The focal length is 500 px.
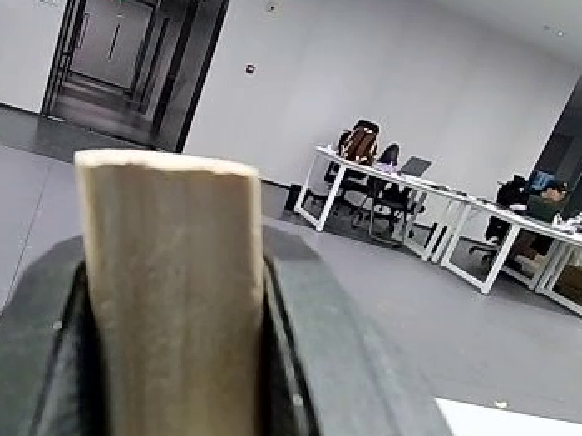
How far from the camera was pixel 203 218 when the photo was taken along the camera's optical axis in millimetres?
65

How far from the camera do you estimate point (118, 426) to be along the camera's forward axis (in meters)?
0.069

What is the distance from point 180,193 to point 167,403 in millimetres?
30

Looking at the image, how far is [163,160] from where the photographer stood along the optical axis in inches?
2.51

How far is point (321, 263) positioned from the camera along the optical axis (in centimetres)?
7.5

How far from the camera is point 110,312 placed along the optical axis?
2.54 inches

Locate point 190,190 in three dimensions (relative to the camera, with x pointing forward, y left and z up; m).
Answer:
(0.064, 0.013, 0.004)

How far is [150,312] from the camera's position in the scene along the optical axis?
65 millimetres

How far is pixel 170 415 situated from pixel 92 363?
1.3 cm

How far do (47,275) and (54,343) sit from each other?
0.014 m

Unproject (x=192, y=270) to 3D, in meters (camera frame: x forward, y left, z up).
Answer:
(0.065, 0.013, -0.007)

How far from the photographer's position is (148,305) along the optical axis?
6.5cm

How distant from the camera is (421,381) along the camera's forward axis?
0.200 feet

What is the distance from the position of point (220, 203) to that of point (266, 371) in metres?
0.025

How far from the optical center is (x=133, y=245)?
0.208 ft

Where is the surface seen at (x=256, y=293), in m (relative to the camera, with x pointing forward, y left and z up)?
(0.068, 0.005, -0.010)
